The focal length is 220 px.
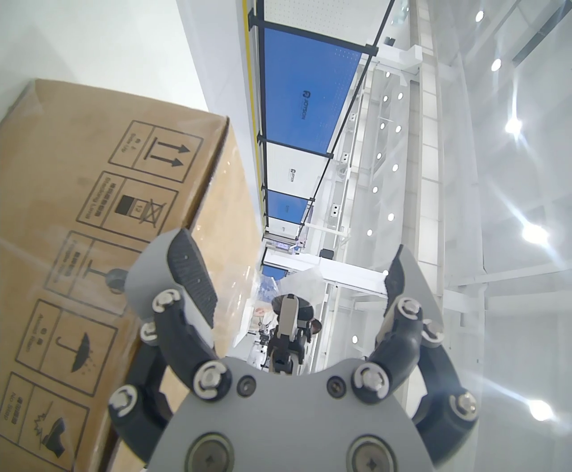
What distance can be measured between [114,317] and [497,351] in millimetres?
5271

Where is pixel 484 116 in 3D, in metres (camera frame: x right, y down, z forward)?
(3.958, -2.449, 4.062)

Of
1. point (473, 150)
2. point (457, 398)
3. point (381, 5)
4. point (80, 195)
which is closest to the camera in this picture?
point (457, 398)

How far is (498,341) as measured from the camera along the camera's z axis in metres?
3.41

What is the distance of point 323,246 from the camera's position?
6585mm

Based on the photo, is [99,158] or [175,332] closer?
[175,332]

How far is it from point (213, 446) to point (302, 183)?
3876mm

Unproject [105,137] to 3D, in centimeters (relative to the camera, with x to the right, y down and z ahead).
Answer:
(-10.7, -5.7, 11.7)

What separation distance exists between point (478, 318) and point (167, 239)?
5347mm

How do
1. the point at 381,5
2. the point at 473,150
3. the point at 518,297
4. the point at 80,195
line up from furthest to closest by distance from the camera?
1. the point at 473,150
2. the point at 518,297
3. the point at 381,5
4. the point at 80,195

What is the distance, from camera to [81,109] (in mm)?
118

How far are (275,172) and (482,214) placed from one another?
13.365 feet

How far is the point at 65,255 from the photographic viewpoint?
0.10 metres

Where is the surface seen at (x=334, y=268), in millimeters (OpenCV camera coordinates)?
(1123, 819, 5430)

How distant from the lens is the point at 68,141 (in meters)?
0.11

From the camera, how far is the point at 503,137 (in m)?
3.66

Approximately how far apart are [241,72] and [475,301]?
525.0 cm

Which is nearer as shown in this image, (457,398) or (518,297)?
(457,398)

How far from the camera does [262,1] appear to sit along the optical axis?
1626mm

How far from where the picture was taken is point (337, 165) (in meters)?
6.66

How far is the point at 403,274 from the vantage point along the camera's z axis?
9.7 cm

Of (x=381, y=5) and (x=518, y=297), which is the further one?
(x=518, y=297)

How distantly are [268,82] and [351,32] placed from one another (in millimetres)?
945
